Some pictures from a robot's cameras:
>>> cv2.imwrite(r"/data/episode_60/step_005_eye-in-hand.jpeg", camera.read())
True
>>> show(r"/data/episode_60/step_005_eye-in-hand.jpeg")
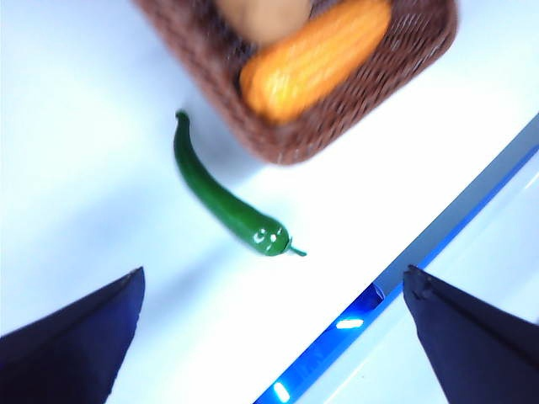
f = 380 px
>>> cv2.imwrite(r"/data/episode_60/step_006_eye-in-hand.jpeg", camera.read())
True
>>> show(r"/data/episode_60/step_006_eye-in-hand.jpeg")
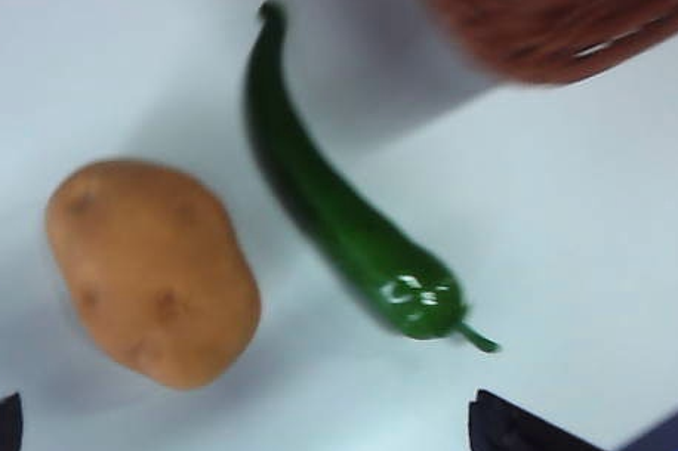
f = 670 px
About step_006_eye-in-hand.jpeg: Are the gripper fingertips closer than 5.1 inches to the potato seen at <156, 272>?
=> Yep.
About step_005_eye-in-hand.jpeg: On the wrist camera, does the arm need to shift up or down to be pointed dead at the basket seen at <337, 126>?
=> up
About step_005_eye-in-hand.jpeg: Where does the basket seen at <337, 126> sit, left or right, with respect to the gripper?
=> right
